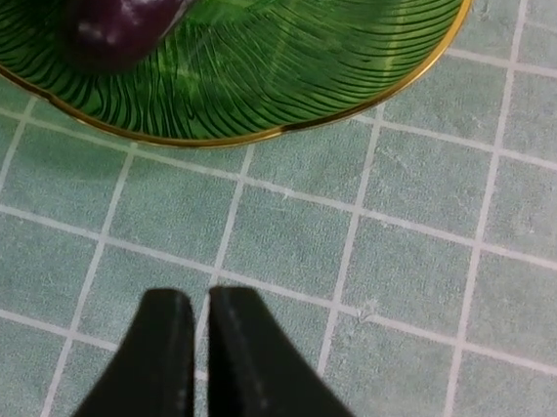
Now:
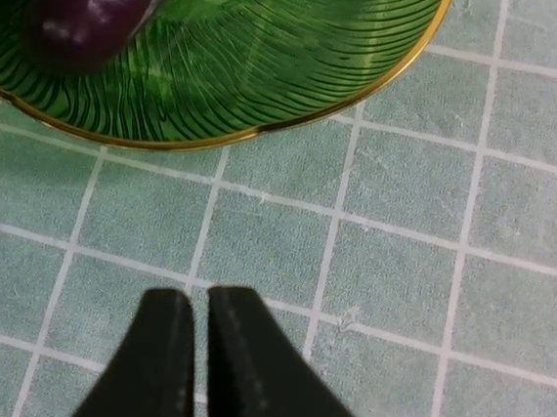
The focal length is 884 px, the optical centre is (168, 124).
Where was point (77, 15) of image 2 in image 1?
[111, 17]
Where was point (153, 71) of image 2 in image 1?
[182, 71]
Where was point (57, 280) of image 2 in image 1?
[89, 270]
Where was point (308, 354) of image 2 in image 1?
[328, 344]
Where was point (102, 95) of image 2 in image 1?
[133, 93]
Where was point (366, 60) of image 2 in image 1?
[387, 62]
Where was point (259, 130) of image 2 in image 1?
[283, 129]
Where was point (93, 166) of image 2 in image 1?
[124, 161]
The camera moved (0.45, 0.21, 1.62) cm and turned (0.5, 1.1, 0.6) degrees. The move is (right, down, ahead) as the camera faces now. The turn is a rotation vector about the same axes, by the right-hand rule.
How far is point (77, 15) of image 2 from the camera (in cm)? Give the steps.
Same point in image 1: (111, 17)
Lens distortion: small
Corrected for the turn = (111, 17) rotated by (-0.5, -1.1, -0.6) degrees = (93, 25)
Disparity in x = 93 - 77 = 16 px
Pixels from centre = 93 - 168 = -75 px
Depth = (focal length * move right - pixels from centre * move ahead) / disparity = (884 * 0.45 - (-75) * 1.62) / 16 = (397.8 - (-121.5)) / 16 = 519.3 / 16 = 32.5 cm
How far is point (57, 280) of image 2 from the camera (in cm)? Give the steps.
Same point in image 1: (89, 270)
Lens distortion: small
Corrected for the turn = (89, 270) rotated by (-0.5, -1.1, -0.6) degrees = (73, 279)
Disparity in x = 73 - 57 = 16 px
Pixels from centre = 73 - 168 = -95 px
Depth = (focal length * move right - pixels from centre * move ahead) / disparity = (884 * 0.45 - (-95) * 1.62) / 16 = (397.8 - (-153.9)) / 16 = 551.7 / 16 = 34.5 cm
